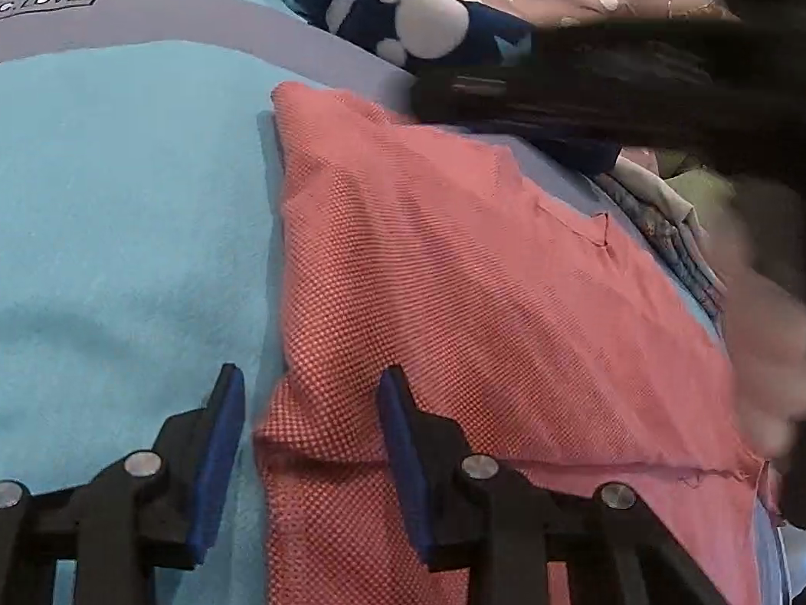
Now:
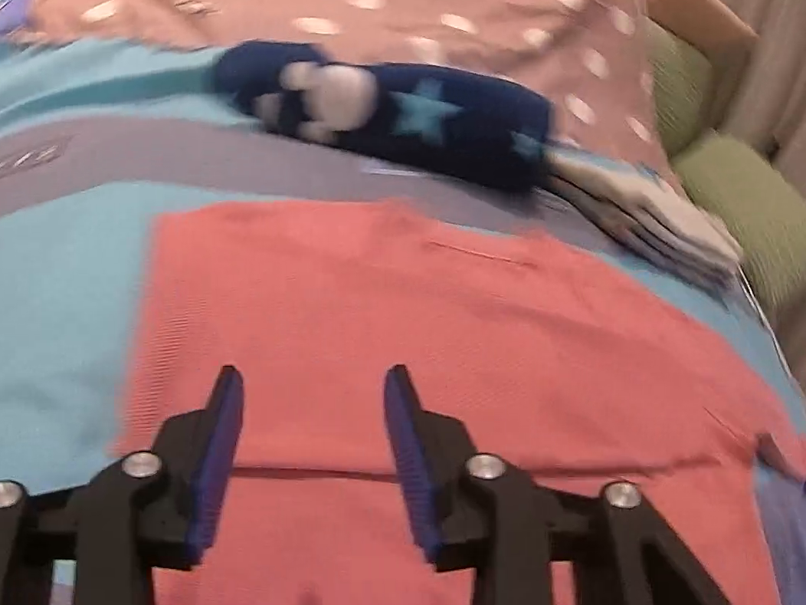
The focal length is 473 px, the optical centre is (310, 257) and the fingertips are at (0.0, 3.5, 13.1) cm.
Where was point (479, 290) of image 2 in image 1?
[574, 266]
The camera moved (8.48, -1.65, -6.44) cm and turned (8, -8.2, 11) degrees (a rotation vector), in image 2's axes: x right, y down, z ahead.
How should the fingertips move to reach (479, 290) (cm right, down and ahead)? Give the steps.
In image 1: (574, 266)
Lens distortion: too large to triangulate
Estimated depth: about 28.8 cm
Right of the camera: about 10.8 cm
Down from the camera: about 2.1 cm
From the fingertips = (right, down, depth) - fingertips = (10.8, 2.1, 28.8) - (0.0, 3.5, 13.1) = (10.8, -1.4, 15.7) cm
Between the fingers? no
